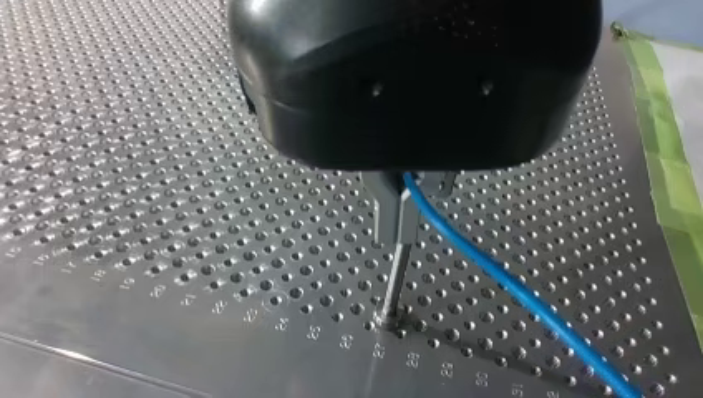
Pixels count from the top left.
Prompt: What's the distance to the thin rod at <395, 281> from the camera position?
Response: 28.6 centimetres

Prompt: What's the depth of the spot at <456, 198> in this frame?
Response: 40.8 centimetres

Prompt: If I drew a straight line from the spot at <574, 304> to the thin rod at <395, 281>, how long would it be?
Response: 13.3 centimetres

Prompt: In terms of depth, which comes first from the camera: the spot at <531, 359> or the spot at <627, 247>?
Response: the spot at <531, 359>

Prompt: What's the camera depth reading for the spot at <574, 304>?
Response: 33.5 centimetres

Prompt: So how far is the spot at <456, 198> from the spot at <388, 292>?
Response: 14.2 centimetres

